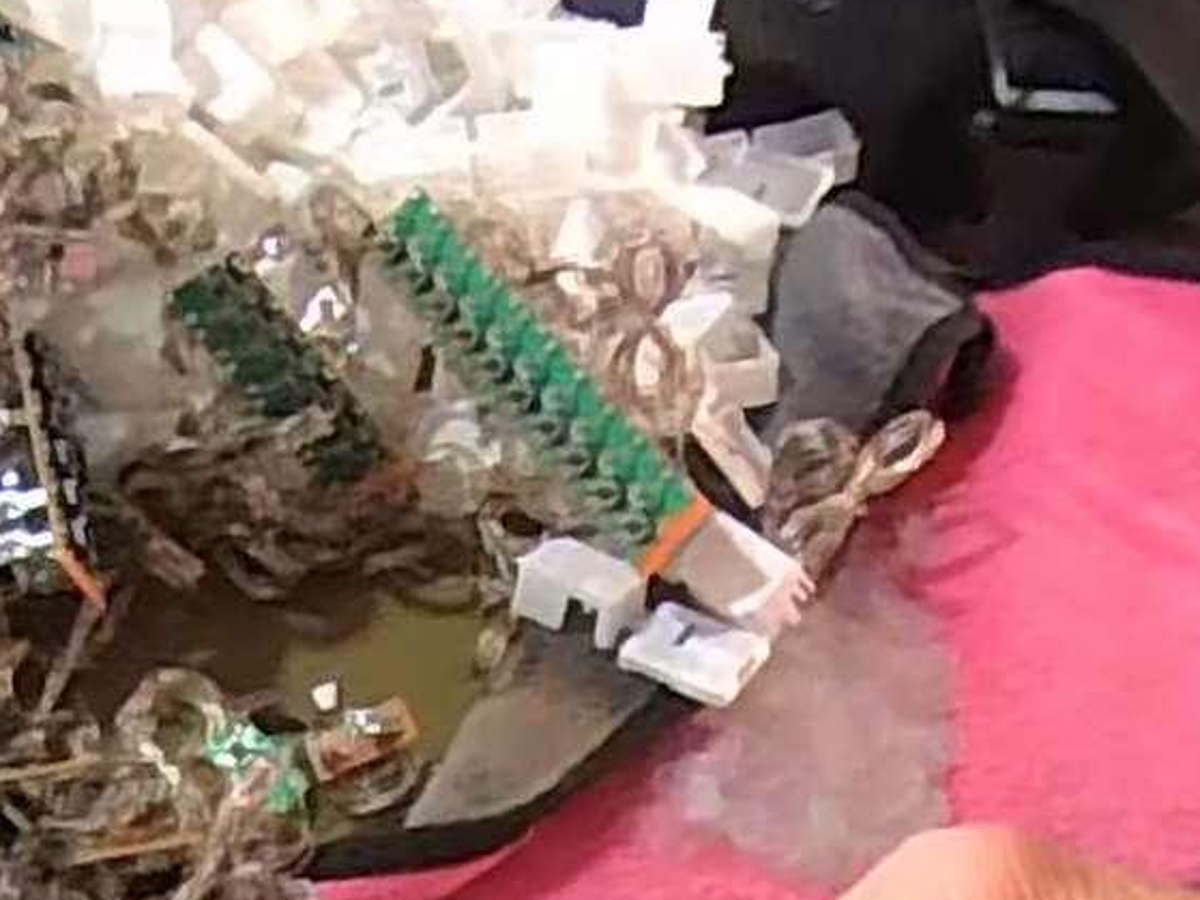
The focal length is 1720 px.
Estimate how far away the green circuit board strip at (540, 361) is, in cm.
37.6
